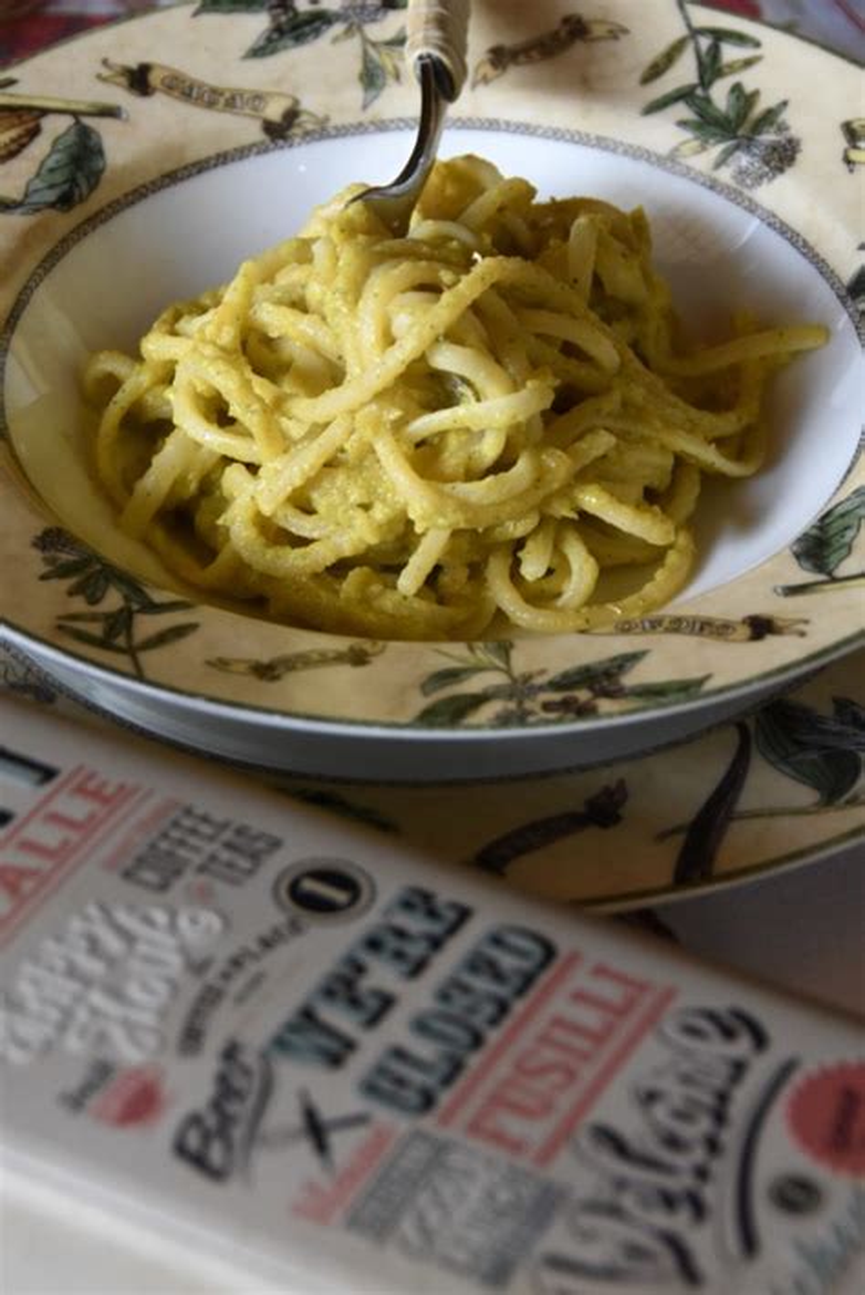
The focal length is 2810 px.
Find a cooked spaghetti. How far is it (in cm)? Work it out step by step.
Position in the image: (437, 420)
Opposite edges: (97, 453), (825, 338)
Size in pixels = √((825 - 97)² + (453 - 338)²) = 737 px
Real size ≈ 14.0 cm
Distance from the camera = focal length × real size / size in pixels = 2810 × 14.0 / 737 = 53.4 cm
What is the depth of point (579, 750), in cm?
45.3
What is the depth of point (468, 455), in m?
0.524
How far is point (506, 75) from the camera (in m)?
0.597
